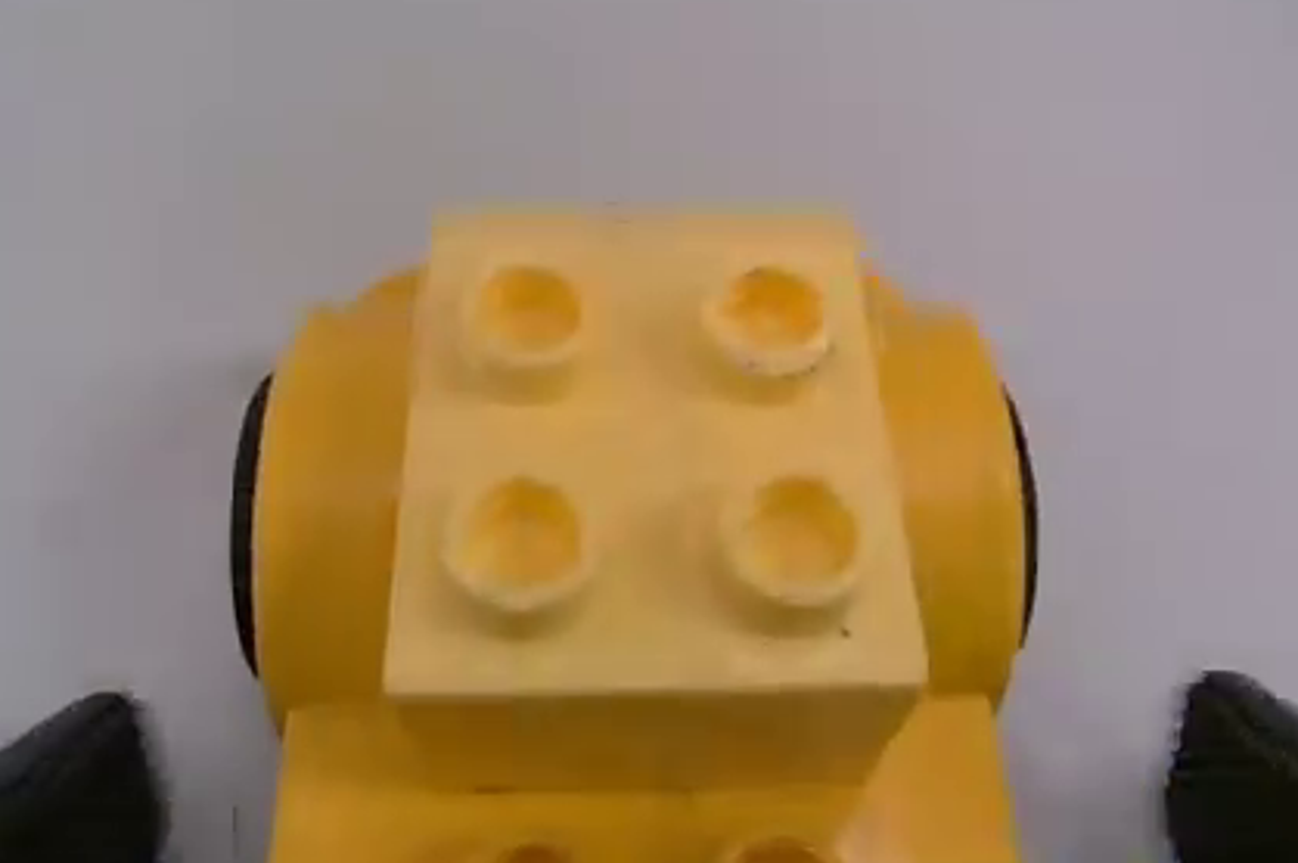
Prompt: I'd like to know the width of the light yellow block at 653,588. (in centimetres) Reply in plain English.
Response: The real width of the light yellow block at 653,588 is roughly 3.1 centimetres.

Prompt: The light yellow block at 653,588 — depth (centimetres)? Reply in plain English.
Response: The light yellow block at 653,588 appears at a camera distance of 7.2 centimetres.

